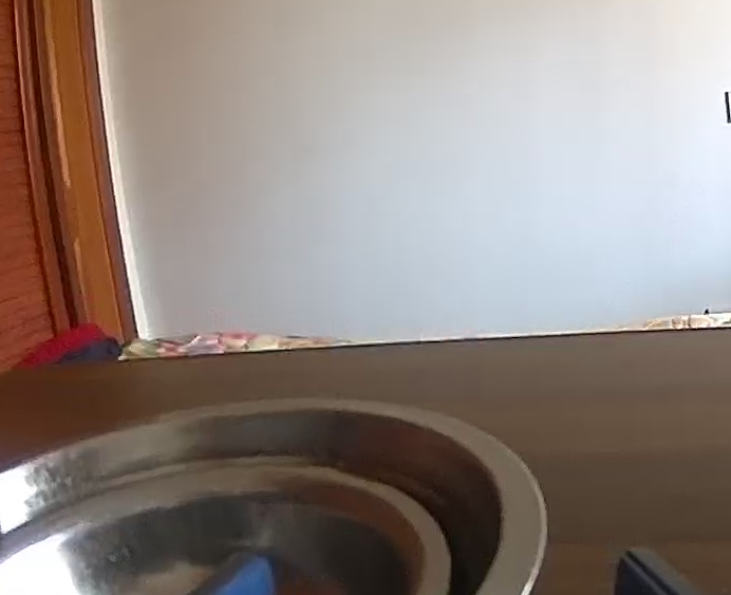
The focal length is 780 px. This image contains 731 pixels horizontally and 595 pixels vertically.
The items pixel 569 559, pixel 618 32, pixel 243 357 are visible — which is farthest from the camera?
pixel 618 32

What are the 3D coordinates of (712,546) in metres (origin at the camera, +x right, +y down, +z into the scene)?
(0.106, 0.075, 0.211)

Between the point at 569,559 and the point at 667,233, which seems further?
the point at 667,233

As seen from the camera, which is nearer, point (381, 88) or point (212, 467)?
point (212, 467)

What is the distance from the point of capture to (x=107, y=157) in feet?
7.88

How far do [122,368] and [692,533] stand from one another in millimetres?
427

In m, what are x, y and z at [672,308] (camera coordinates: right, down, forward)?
(0.842, 0.018, 2.019)

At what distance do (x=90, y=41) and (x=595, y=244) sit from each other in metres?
1.69

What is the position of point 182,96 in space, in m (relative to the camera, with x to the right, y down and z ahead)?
(-0.583, -0.636, 2.343)

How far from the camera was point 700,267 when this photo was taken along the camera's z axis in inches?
77.59

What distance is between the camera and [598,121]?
198.2 centimetres

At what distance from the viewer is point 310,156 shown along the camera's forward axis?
2256 millimetres

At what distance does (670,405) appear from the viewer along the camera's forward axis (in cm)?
32.8

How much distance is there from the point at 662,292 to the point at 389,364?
69.22 inches

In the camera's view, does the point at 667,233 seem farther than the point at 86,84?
No

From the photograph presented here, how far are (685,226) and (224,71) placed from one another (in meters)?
1.42

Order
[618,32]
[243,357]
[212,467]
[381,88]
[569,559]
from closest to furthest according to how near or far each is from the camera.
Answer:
[212,467], [569,559], [243,357], [618,32], [381,88]

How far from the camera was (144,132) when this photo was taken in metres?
2.41

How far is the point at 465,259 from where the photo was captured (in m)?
2.18

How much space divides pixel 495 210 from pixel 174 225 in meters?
1.02

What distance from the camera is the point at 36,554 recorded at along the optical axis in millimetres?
174

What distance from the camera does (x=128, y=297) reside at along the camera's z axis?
2.47 metres

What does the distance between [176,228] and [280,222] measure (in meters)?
0.37
